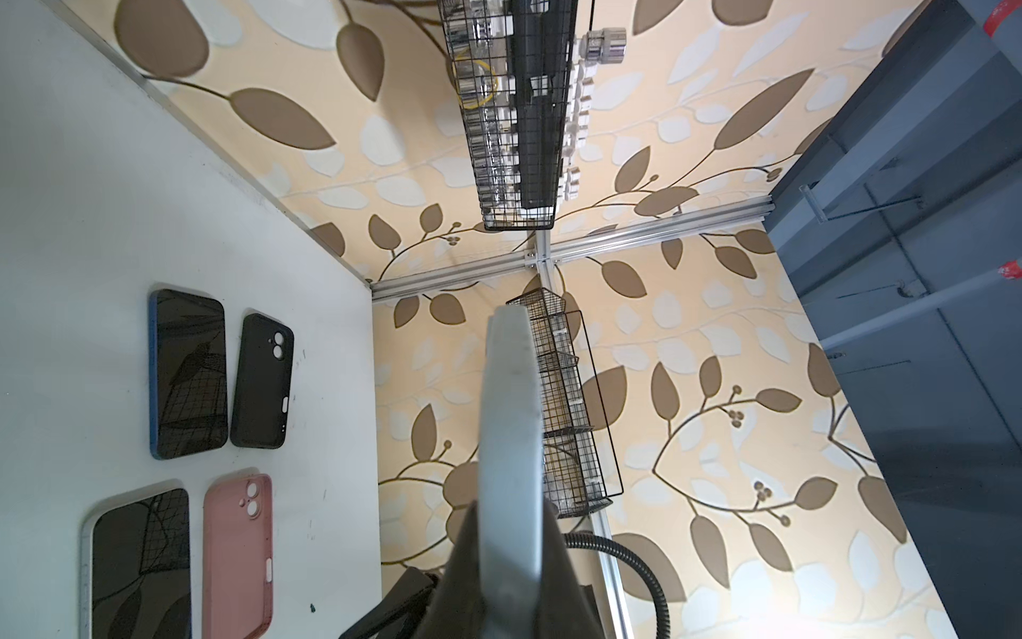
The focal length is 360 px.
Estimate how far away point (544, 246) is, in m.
0.79
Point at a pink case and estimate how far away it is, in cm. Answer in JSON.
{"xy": [238, 552], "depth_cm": 36.6}
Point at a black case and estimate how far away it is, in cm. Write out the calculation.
Location: (262, 382)
Opposite edges: (256, 447), (271, 318)
Size in the image = sqrt((271 - 256)^2 + (447 - 318)^2) = 130 px
True size: about 15.3 cm
Distance = focal length * true size / size in the image = 360 * 15.3 / 130 = 42.4 cm
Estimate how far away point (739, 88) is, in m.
0.54
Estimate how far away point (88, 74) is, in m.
0.32
